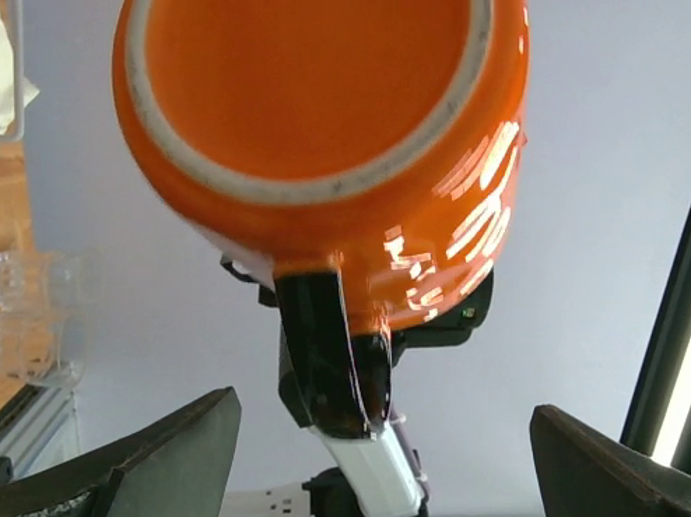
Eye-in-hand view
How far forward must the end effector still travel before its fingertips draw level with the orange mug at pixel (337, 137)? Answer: 0.6 centimetres
